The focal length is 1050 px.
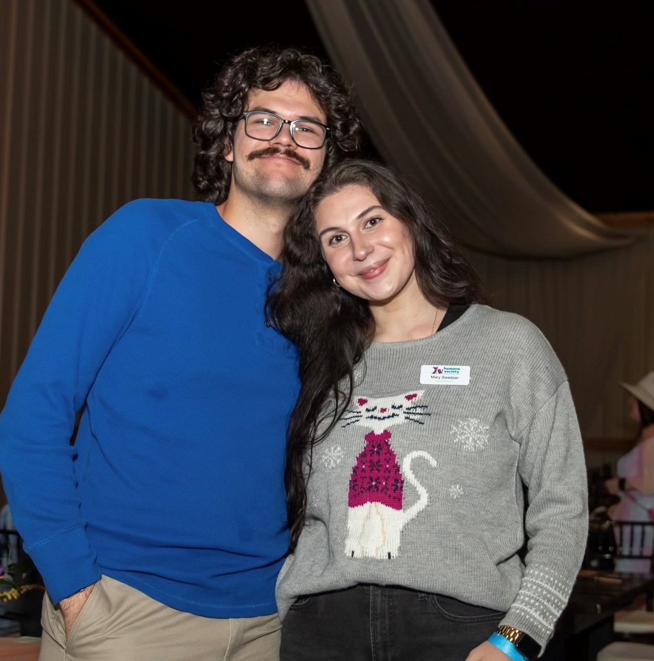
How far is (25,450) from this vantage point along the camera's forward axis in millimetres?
1407

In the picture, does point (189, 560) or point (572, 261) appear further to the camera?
point (572, 261)

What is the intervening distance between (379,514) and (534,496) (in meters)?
0.22

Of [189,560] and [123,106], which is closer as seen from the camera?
[189,560]

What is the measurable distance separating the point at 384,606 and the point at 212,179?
31.8 inches

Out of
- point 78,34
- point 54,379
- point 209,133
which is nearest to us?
point 54,379

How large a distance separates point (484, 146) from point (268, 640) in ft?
15.1

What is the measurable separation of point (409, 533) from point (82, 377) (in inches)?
19.7

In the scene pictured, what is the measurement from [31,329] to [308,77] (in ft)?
24.8

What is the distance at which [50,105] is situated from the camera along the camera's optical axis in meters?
9.10

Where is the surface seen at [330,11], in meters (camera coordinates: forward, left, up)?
(4.65, -0.02, 1.42)

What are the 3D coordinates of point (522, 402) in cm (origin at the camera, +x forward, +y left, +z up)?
(144, -27, -10)

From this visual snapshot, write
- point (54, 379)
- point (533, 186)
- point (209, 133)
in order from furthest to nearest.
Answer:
point (533, 186) → point (209, 133) → point (54, 379)

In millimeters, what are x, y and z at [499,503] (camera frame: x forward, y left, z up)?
(1430, -234, -236)

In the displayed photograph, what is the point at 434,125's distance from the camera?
18.1 feet

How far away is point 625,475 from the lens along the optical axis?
530cm

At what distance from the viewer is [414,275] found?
159cm

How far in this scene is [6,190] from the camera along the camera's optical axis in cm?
859

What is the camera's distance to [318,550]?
1473mm

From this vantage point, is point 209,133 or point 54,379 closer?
point 54,379

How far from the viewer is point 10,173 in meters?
8.64

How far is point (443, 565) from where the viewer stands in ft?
4.53

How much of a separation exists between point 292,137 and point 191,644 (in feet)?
2.59
